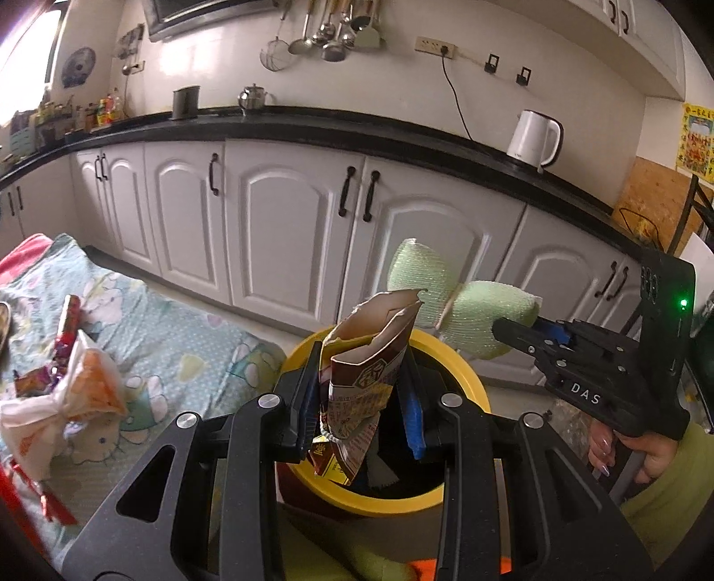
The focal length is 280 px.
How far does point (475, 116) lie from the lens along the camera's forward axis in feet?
2.892

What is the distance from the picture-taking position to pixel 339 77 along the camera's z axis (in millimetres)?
913

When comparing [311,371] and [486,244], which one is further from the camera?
[486,244]

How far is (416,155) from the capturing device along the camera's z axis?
533 millimetres

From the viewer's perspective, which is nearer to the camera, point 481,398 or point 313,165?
point 481,398

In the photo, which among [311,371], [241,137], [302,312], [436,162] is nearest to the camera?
[311,371]

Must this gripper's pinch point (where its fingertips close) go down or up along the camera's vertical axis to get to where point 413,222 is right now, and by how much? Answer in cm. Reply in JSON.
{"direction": "up", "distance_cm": 18.3}

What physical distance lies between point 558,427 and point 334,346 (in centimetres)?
107.7

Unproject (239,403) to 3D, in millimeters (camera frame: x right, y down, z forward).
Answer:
(-107, 109, 219)

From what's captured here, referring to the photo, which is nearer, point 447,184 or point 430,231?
point 447,184

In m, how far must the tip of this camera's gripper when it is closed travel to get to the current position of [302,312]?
0.772

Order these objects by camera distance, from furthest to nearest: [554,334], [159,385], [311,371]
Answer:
1. [159,385]
2. [554,334]
3. [311,371]

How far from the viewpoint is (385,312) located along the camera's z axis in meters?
0.089

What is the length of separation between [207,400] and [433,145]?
63.2 cm

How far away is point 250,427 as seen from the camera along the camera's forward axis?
62mm

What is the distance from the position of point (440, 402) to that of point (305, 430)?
4.0 cm

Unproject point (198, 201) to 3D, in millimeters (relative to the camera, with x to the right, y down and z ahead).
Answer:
(-495, -261, 732)

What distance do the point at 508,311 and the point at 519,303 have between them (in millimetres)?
11

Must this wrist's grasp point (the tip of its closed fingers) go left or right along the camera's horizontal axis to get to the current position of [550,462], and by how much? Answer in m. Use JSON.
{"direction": "right", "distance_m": 0.050}

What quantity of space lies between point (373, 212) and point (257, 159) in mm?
334

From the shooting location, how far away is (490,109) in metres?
0.846

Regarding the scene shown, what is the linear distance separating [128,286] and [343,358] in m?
0.375

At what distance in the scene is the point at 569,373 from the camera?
11.4 centimetres

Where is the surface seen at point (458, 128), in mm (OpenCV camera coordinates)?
(412, -629, 931)

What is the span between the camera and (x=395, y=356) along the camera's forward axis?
0.291 ft

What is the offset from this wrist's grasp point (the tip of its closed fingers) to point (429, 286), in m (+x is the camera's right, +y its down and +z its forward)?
(0.057, -0.033, 0.080)

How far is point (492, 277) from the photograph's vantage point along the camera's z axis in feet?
2.169
